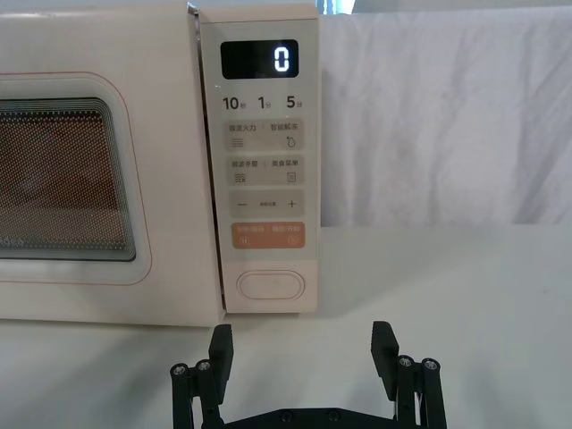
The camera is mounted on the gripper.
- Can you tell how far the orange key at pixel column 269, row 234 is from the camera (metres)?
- Roughly 0.280 metres.
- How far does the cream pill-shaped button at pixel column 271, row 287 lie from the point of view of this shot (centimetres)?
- Roughly 29.7 centimetres.
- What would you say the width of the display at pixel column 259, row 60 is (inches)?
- Roughly 0.9 inches.
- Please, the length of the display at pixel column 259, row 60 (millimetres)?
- Roughly 52 millimetres.
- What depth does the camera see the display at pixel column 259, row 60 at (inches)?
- Roughly 9.3 inches.
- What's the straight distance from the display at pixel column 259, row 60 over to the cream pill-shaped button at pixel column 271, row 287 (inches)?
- Roughly 6.9 inches.
